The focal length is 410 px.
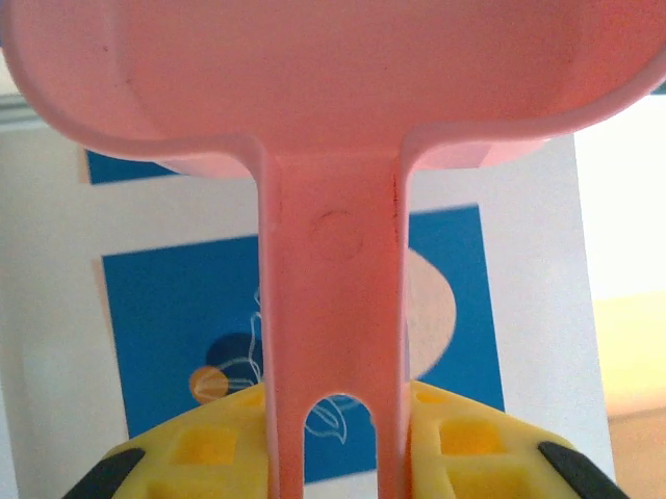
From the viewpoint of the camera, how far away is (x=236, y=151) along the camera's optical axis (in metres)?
0.070

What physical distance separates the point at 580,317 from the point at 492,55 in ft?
2.436

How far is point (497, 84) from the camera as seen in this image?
0.320ft

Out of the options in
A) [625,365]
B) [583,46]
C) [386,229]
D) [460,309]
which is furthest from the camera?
[625,365]

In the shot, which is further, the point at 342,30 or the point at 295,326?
the point at 342,30

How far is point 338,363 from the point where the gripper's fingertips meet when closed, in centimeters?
2.3

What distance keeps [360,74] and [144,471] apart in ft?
0.311

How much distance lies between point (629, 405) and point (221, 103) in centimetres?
120.1

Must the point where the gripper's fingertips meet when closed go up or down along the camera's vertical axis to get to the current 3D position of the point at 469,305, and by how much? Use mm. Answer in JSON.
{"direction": "down", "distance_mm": 60}

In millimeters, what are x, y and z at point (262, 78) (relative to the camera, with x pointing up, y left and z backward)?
(44, 18, -104)

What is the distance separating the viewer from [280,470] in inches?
2.94

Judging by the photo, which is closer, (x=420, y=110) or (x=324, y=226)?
(x=324, y=226)

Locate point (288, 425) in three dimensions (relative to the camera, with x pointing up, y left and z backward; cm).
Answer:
(-3.2, 0.8, -7.4)

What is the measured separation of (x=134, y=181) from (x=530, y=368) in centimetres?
72.6

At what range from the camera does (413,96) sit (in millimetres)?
100

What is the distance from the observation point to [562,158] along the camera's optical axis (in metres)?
0.697

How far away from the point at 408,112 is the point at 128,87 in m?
0.072

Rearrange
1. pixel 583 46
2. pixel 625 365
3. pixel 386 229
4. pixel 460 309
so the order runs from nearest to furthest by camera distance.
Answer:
pixel 386 229 < pixel 583 46 < pixel 460 309 < pixel 625 365

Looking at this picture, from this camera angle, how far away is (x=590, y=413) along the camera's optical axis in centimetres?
71.1

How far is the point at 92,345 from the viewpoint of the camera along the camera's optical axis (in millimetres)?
636

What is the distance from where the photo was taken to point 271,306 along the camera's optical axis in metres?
0.074

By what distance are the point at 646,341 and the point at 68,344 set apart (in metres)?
1.250

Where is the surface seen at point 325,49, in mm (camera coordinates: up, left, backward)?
(50, 2, -102)

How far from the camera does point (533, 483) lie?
0.060 m

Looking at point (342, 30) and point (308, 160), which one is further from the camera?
point (342, 30)

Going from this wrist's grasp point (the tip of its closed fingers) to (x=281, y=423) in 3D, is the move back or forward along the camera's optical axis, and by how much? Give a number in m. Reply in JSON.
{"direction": "back", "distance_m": 0.019}

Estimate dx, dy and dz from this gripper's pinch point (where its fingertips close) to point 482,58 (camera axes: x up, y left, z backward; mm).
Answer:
(81, -34, -4)
